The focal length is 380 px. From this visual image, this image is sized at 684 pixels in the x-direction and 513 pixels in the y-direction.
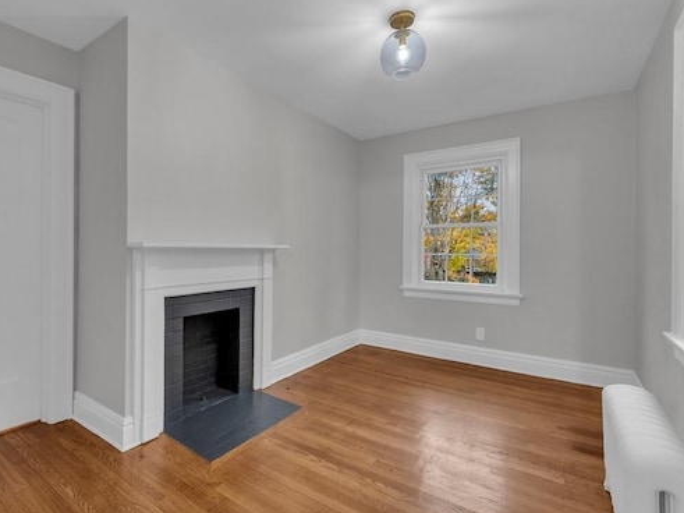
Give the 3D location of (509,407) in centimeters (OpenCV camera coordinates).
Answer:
(119, 109, 293)

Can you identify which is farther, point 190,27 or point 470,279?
point 470,279

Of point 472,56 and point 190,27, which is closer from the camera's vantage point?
point 190,27

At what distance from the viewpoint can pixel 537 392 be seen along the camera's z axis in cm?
325

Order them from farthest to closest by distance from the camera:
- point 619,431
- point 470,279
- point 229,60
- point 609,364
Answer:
point 470,279 > point 609,364 > point 229,60 > point 619,431

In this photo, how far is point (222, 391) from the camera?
118 inches

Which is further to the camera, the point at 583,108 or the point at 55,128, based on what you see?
the point at 583,108

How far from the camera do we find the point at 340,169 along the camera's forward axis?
13.9ft

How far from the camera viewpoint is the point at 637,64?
285 cm

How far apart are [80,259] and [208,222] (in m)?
0.87

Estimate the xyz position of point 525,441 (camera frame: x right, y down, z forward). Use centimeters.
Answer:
(109, 110, 244)

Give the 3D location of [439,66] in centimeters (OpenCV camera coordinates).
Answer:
(69, -137, 278)

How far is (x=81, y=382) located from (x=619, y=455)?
2.84 metres

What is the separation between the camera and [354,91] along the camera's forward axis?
3.20 meters

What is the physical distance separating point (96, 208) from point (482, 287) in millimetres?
3409

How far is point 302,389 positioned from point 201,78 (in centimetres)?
246

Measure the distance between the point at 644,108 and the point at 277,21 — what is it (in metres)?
2.61

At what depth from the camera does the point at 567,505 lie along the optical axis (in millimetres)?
1863

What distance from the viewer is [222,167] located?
2709 mm

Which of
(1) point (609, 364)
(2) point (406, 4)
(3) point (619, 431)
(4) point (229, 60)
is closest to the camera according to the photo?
(3) point (619, 431)

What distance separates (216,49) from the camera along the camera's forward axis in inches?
97.0

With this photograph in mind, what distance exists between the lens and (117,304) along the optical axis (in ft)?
7.12

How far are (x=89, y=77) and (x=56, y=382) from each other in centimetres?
199
